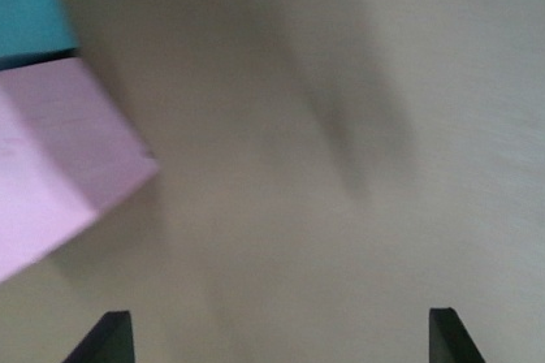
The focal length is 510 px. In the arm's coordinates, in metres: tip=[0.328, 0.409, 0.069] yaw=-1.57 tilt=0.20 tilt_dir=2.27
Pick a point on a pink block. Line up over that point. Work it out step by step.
Pink block: pixel (30, 152)
Spot straight below the gripper: (314, 223)
Gap right in the image ~ -0.095 m
Gap up in the image ~ 0.047 m
Image right, in the arm's axes = (cos(yaw), sin(yaw)) = (cos(-1.57), sin(-1.57)) = (0.001, -1.000)
Image up, in the arm's axes = (-sin(yaw), cos(yaw)) = (1.000, 0.001)
Move = gap right * image right + gap up * image up = -0.095 * (0.001, -1.000) + 0.047 * (1.000, 0.001) = (0.047, 0.095) m
Target = tip + move = (0.328, 0.409) + (0.047, 0.095) = (0.375, 0.504) m
Distance to move = sqrt(0.047**2 + 0.095**2) = 0.106 m
Lined up already (within 0.02 m)? 0.106 >= 0.02, so no
